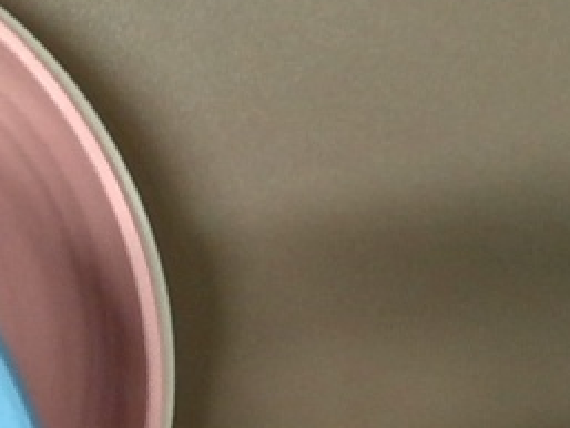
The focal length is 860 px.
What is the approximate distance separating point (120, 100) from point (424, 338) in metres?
0.09

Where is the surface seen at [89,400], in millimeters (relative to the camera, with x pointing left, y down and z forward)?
(46, 44, 195)

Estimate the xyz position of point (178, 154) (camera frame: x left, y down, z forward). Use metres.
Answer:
(0.026, -0.014, 0.205)

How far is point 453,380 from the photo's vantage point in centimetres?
20.6

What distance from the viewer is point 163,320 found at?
7.32 inches

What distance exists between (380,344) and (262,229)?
0.126ft

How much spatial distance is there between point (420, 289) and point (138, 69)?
8.3 cm

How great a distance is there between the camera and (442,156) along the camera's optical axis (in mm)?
203

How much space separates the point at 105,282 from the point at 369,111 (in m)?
0.07

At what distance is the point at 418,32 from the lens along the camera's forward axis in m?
0.20

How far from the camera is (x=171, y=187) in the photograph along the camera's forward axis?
0.673 feet

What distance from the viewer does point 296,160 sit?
8.03 inches

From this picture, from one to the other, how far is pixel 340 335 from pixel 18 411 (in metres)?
0.09

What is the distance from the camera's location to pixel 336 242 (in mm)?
205

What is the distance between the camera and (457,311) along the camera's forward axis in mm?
205

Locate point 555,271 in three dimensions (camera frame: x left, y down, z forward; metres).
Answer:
(-0.059, 0.013, 0.204)

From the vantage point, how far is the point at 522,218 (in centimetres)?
20.3

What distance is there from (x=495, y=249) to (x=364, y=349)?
1.45 inches
